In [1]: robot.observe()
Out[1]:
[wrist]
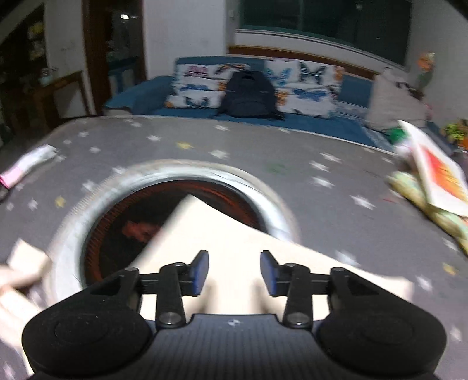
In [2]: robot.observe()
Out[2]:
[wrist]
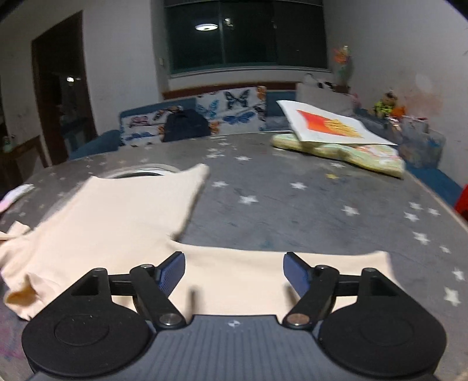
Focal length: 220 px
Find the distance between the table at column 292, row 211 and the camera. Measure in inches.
10.9 inches
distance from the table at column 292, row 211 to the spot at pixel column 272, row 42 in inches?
110.7 inches
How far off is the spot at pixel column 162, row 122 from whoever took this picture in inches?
67.2 inches
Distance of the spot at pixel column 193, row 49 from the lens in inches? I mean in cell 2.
85.6 inches
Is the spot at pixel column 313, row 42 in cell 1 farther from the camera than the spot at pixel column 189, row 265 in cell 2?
yes
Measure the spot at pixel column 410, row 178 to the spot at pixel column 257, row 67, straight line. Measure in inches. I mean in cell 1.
59.9 inches
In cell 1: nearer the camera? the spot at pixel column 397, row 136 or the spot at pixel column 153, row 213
the spot at pixel column 153, row 213
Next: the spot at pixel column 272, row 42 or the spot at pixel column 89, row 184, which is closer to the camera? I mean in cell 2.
the spot at pixel column 89, row 184
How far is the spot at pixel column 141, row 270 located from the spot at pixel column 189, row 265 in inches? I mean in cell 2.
4.8 inches
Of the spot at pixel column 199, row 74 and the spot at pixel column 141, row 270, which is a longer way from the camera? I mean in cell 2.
the spot at pixel column 199, row 74
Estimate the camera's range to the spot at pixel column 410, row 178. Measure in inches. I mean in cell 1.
11.9 inches
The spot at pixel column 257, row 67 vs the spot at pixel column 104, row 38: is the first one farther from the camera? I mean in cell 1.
no
